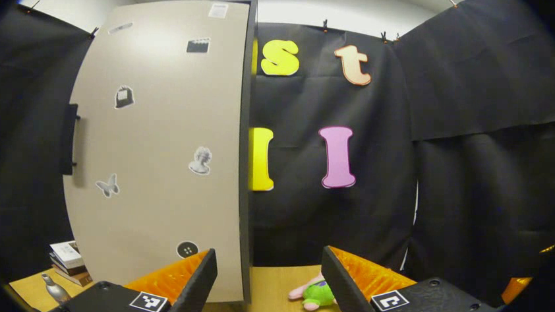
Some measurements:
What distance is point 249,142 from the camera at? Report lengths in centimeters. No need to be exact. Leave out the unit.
38
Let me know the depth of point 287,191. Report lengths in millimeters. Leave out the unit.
881
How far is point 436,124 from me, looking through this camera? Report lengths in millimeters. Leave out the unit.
758
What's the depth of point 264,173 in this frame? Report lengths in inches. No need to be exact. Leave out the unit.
35
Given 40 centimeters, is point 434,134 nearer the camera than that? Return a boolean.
false
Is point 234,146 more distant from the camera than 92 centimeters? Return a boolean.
false
